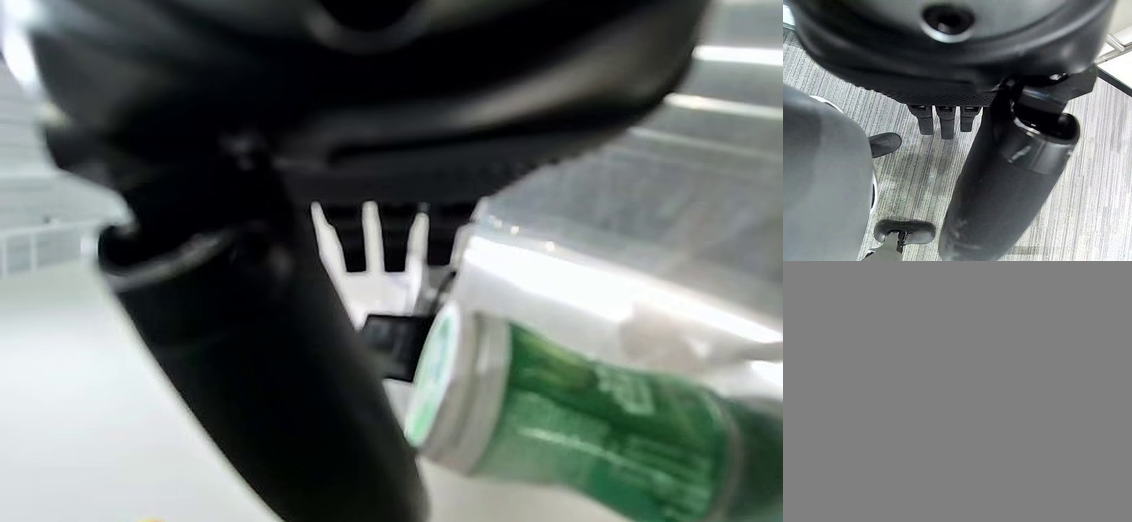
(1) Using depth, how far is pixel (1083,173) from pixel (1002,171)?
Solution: About 87.8 cm
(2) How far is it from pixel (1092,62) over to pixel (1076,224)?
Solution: About 89.4 cm
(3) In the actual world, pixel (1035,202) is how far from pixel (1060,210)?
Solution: About 79.5 cm
